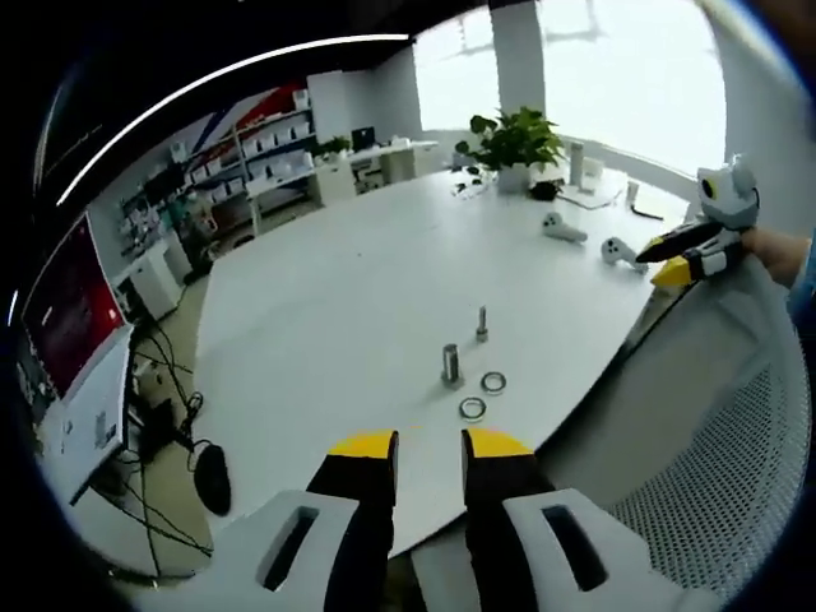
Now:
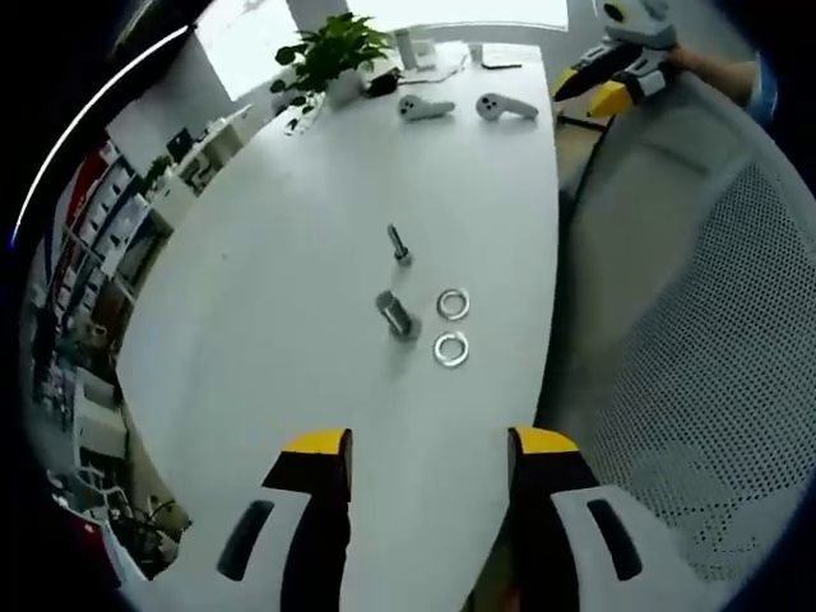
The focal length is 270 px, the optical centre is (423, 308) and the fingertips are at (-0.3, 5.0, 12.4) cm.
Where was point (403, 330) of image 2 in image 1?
[450, 378]
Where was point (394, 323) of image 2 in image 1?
[448, 369]
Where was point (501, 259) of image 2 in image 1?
[547, 372]
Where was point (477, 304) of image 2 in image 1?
[510, 392]
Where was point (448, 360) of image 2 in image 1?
[467, 415]
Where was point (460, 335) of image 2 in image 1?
[485, 404]
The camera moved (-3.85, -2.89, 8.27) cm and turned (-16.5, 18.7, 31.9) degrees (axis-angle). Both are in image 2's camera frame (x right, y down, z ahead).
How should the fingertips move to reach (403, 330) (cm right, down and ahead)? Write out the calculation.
Same point in image 1: (450, 378)
Lens distortion: small
Corrected for the turn = (450, 378) rotated by (16.5, -18.7, -31.9) degrees = (377, 302)
Shift in y = 302 - 330 = -28 px
Pixels from centre = 302 - 308 = -6 px
Depth = (focal length · move down - pixels from centre · move ahead) / shift = (270 · (-2.89) - (-6) · 8.27) / (-28) = (-780.3 - (-49.62)) / (-28) = -730.68 / (-28) = 26.1 cm
Right of the camera = (x - centre x) · depth / focal length = (403 - 423) · 26.1 / 270 = -1.9 cm
Down from the camera = (y - centre y) · depth / focal length = (330 - 308) · 26.1 / 270 = 2.1 cm
Offset = (right, down, depth) - fingertips = (-1.9, 2.1, 26.1) - (-0.3, 5.0, 12.4) = (-1.6, -2.9, 13.7) cm
Would the fingertips close on that exact spot? no
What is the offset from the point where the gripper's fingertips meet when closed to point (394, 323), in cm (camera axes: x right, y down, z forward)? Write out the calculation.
Same point in image 1: (448, 369)
Lens distortion: small
Corrected for the turn = (448, 369) rotated by (16.5, -18.7, -31.9) degrees = (370, 296)
Shift in y = 296 - 323 = -27 px
Pixels from centre = 296 - 308 = -12 px
Depth = (focal length · move down - pixels from centre · move ahead) / shift = (270 · (-2.89) - (-12) · 8.27) / (-27) = (-780.3 - (-99.24)) / (-27) = -681.06 / (-27) = 25.2 cm
Right of the camera = (x - centre x) · depth / focal length = (394 - 423) · 25.2 / 270 = -2.7 cm
Down from the camera = (y - centre y) · depth / focal length = (323 - 308) · 25.2 / 270 = 1.4 cm
Offset = (right, down, depth) - fingertips = (-2.7, 1.4, 25.2) - (-0.3, 5.0, 12.4) = (-2.4, -3.6, 12.8) cm
Would the fingertips close on that exact spot? no
